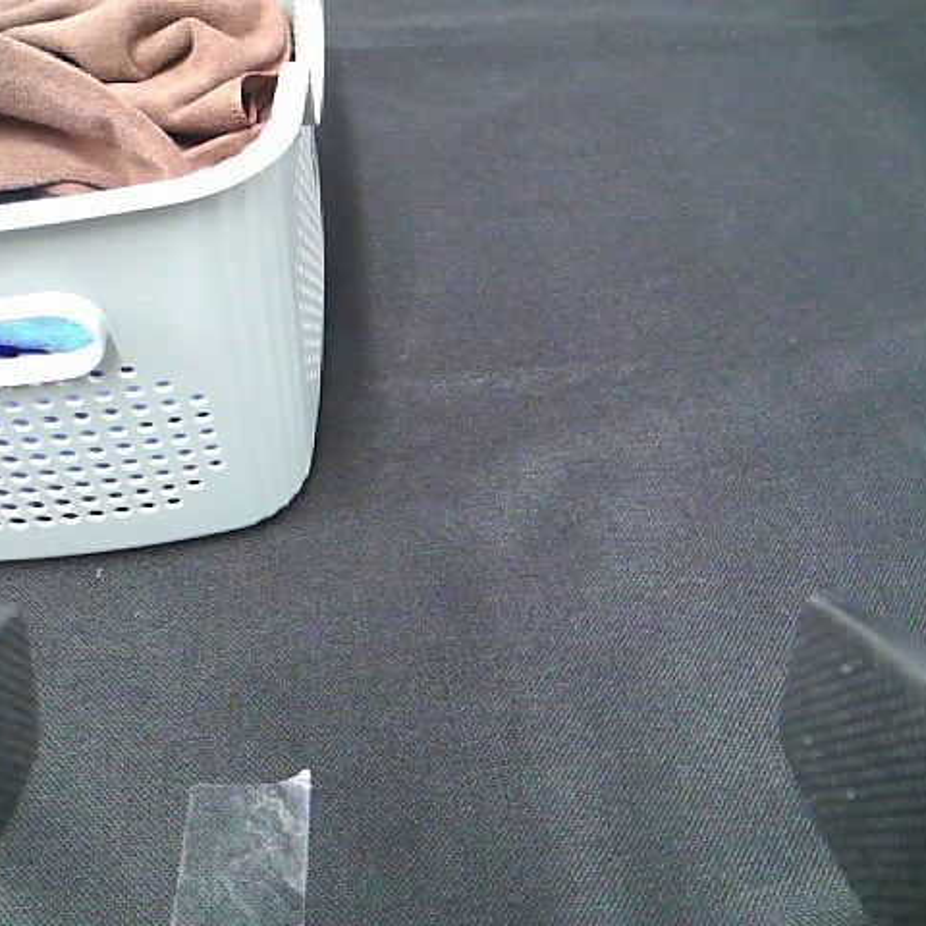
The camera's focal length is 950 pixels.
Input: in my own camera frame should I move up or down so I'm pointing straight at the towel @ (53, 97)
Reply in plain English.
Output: Shift up.
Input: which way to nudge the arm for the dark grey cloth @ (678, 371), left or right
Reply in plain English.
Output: Hmm, right.
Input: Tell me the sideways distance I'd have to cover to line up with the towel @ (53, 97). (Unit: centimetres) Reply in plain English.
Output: That's 16.0 centimetres to the left.
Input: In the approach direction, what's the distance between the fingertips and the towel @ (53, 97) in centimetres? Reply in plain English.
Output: Approximately 36.7 centimetres.
